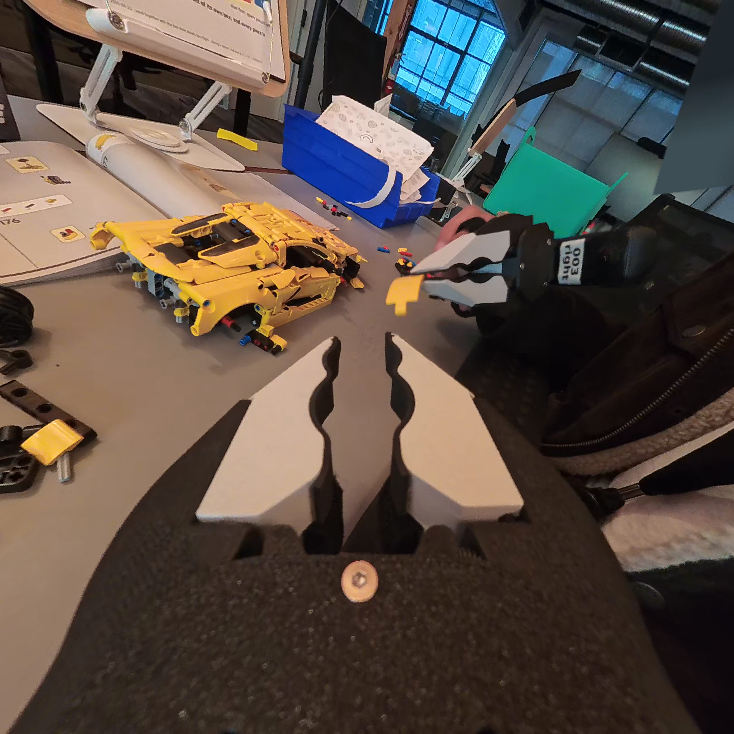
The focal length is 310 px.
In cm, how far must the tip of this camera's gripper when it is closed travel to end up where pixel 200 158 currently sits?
53.6

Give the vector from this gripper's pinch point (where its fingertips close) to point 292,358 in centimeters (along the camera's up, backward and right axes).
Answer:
(-0.7, -11.3, -6.5)

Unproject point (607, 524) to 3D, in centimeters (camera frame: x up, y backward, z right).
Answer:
(-12.0, -23.5, 18.4)

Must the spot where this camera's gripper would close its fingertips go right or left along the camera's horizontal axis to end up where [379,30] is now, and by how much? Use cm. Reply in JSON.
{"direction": "right", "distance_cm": 19.0}

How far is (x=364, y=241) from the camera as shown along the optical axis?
526 millimetres

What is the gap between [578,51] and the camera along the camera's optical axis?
4964mm

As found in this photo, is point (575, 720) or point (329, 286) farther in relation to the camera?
point (329, 286)

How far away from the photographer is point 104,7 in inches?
11.89

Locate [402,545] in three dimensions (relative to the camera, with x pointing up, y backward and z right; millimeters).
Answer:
(-98, -168, 20)

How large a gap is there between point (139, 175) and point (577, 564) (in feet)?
1.509

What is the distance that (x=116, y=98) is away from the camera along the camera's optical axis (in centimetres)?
193.1

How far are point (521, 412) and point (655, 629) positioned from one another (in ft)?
0.561

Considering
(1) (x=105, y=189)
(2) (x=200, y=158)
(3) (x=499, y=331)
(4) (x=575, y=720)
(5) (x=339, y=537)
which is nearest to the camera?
(4) (x=575, y=720)

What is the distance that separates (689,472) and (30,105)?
806 mm

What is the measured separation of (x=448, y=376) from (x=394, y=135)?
744 mm

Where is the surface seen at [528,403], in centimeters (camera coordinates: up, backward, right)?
(-3.9, -32.5, 17.1)

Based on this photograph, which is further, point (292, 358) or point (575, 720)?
point (292, 358)

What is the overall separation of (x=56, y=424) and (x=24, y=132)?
0.431 m

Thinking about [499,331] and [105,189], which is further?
[499,331]

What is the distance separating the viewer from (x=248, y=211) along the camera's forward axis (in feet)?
0.911

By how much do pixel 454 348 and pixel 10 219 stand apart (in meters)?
0.428

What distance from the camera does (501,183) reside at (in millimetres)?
1309

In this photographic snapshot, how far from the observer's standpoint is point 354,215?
1.978 feet

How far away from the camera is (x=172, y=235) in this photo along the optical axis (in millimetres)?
231

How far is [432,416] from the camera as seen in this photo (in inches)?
3.48

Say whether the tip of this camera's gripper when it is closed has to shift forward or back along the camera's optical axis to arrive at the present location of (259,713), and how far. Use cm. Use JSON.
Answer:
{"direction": "back", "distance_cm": 11.5}

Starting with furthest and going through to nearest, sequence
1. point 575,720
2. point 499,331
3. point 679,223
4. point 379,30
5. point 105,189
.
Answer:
point 379,30, point 679,223, point 499,331, point 105,189, point 575,720
